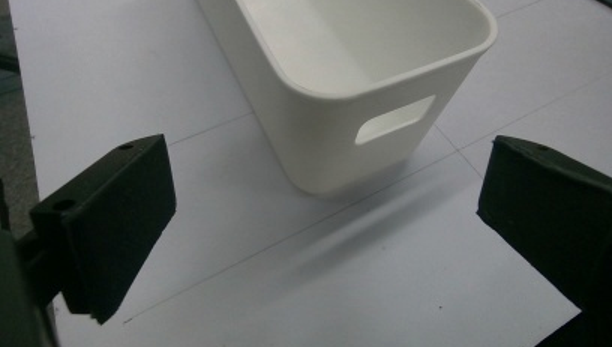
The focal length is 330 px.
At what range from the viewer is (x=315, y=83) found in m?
0.24

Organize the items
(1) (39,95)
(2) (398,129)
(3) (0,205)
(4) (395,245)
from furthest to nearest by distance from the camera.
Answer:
(3) (0,205)
(1) (39,95)
(4) (395,245)
(2) (398,129)

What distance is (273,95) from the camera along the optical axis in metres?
0.14

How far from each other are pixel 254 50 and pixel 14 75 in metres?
1.40

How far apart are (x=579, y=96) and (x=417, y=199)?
16.1cm

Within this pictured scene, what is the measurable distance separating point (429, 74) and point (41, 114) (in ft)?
0.84

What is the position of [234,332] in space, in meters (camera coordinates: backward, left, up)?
(-0.163, 0.036, -0.080)

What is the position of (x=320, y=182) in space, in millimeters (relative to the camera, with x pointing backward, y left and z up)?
(-179, -8, -5)

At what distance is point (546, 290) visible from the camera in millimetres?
174

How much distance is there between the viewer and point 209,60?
0.26 meters

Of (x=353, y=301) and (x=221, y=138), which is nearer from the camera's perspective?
(x=353, y=301)

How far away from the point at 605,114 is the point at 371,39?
0.18m

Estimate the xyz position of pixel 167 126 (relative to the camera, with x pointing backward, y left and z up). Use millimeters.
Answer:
(-225, 96, 32)

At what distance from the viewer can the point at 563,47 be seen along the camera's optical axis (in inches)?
10.59

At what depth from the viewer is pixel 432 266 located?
0.589 ft

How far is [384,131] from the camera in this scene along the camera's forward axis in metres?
0.16

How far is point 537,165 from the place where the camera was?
7.5cm

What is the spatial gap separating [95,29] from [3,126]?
1.12 meters

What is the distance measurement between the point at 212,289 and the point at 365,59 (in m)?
0.18

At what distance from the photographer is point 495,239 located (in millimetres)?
188

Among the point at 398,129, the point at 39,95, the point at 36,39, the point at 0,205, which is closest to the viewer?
the point at 398,129

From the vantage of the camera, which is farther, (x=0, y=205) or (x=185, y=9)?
(x=0, y=205)

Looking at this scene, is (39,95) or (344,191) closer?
(344,191)
